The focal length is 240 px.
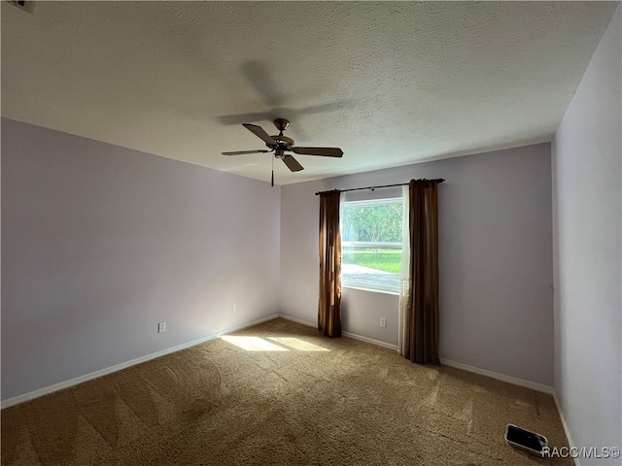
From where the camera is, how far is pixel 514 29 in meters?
1.12

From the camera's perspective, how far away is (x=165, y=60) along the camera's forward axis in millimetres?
1360

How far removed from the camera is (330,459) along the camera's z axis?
1.62 m

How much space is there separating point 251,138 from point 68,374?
292 centimetres

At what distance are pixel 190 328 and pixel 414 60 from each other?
372 centimetres

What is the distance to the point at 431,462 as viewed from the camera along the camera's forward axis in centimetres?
161

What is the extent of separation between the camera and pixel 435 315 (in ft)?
9.36

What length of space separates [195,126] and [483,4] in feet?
6.93

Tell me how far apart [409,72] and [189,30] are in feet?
3.92

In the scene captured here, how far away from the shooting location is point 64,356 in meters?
2.34

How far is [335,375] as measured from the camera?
2619mm

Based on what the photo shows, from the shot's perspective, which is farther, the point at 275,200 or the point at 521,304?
the point at 275,200

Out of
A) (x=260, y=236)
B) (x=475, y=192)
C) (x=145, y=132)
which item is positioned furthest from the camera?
(x=260, y=236)

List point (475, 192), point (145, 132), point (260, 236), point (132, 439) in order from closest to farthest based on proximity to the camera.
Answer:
1. point (132, 439)
2. point (145, 132)
3. point (475, 192)
4. point (260, 236)

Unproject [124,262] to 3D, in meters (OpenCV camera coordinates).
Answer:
(-2.11, 0.34, 2.74)

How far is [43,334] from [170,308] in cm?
110

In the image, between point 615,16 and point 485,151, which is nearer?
point 615,16

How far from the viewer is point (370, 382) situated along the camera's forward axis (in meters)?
2.48

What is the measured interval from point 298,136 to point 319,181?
1.70 metres

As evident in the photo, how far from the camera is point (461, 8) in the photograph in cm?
102

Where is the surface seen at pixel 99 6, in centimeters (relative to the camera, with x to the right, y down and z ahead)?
(-91, -97, 104)

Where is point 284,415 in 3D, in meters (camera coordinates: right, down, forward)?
(-0.22, 1.52, 2.02)
